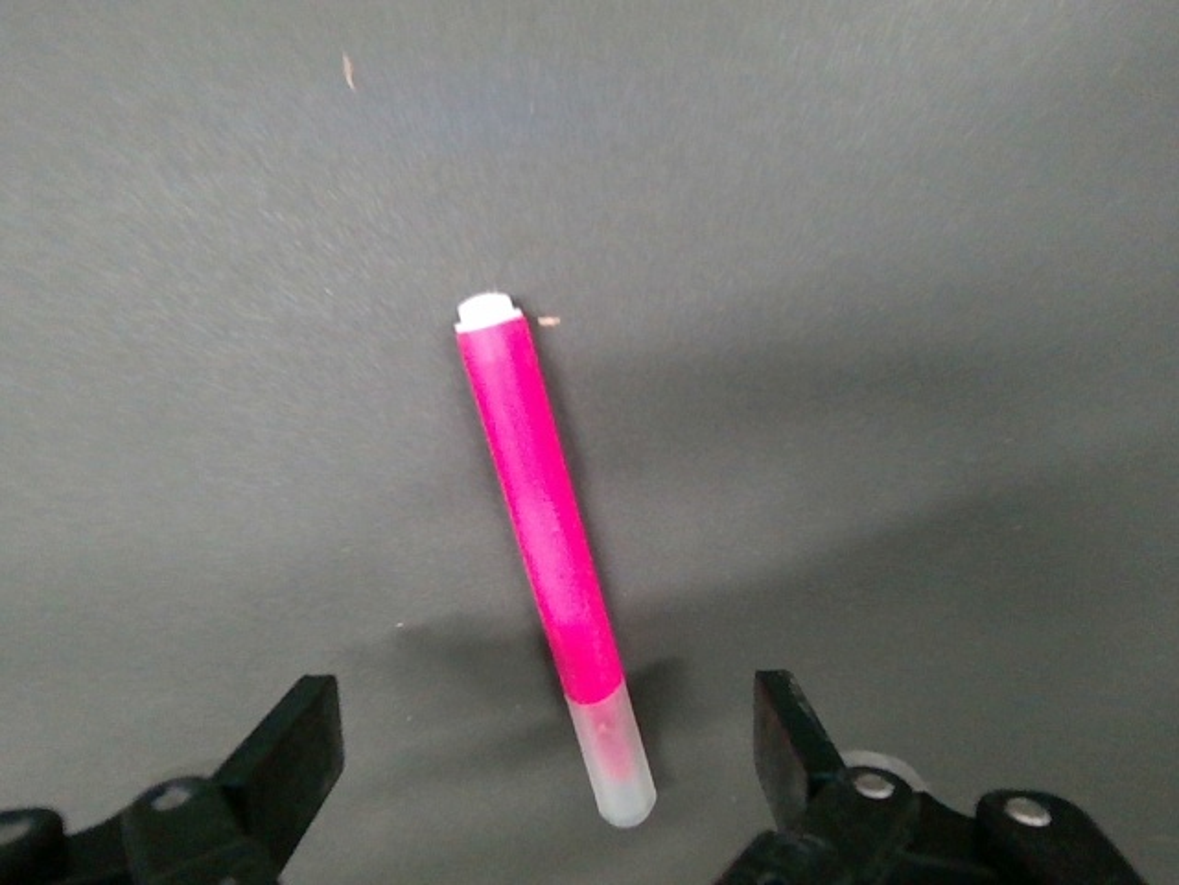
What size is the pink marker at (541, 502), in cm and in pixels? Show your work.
Physical size ≈ 14.1 cm
Edges: (482, 295), (634, 825)
Apparent size = √((634 - 482)² + (825 - 295)²) = 551 px
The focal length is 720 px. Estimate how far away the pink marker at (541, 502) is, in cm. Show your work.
Distance = focal length × physical size / apparent size = 720 × 14.1 / 551 = 18.4 cm
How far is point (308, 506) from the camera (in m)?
0.178
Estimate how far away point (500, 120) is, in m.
0.163
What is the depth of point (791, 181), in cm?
16.8
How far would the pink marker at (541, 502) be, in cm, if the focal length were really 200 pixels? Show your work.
Distance = focal length × physical size / apparent size = 200 × 14.1 / 551 = 5.1 cm
